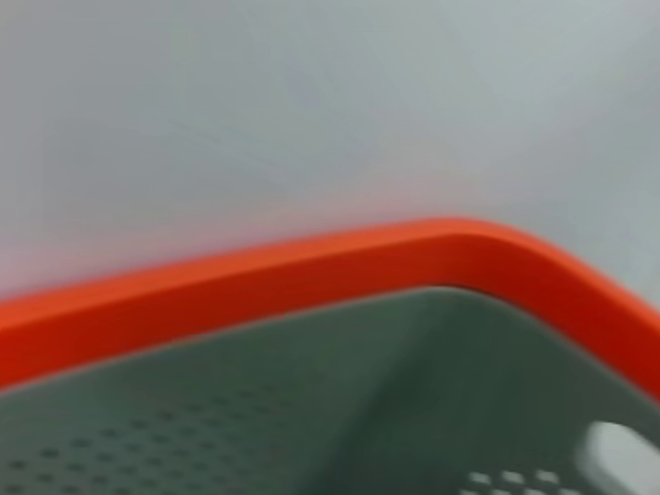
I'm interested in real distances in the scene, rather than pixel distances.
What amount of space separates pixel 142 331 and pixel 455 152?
0.433 ft

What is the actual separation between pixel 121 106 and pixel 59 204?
29 millimetres

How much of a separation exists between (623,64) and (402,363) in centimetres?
13.7

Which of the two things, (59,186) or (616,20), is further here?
(616,20)

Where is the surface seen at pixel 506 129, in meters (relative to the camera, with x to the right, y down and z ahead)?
(0.061, -0.041, 0.383)

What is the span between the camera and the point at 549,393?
0.383 m

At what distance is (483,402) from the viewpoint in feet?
1.302

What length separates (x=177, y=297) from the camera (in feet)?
0.984

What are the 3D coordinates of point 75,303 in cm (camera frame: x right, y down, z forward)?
(-6.7, 1.5, 27.9)

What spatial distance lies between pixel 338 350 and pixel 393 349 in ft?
0.086

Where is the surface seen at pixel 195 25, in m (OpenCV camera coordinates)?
(-0.033, -0.054, 0.266)

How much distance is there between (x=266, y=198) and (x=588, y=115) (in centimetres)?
15.3

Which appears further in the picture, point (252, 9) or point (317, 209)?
point (317, 209)

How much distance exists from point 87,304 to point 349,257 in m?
0.094

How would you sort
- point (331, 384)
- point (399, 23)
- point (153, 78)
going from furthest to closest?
point (331, 384), point (399, 23), point (153, 78)

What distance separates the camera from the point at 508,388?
0.391 meters

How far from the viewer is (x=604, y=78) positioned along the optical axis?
1.331 ft

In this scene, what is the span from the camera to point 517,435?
1.297 feet

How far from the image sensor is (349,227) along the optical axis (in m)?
0.355

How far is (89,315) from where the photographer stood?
28.1 centimetres

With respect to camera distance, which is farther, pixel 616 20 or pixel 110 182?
pixel 616 20

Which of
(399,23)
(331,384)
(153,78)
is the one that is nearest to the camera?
(153,78)

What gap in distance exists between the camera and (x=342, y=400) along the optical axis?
0.387 metres
